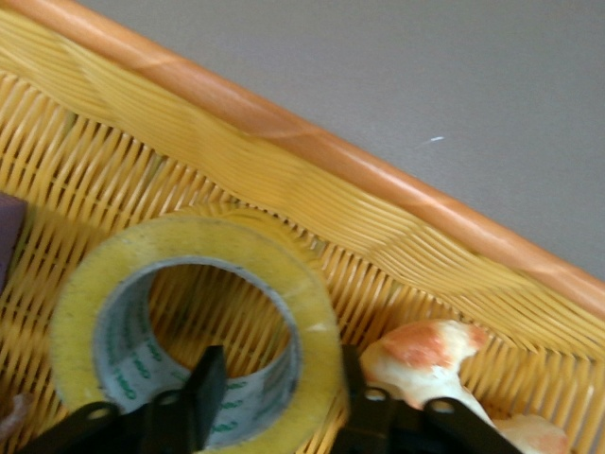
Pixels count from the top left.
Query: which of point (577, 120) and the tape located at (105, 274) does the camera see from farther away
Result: point (577, 120)
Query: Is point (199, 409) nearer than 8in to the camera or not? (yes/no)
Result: yes
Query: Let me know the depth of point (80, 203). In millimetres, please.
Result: 176
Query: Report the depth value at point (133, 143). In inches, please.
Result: 6.7
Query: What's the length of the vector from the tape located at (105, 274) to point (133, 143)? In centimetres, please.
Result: 7.4
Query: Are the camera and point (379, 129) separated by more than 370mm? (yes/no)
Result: no
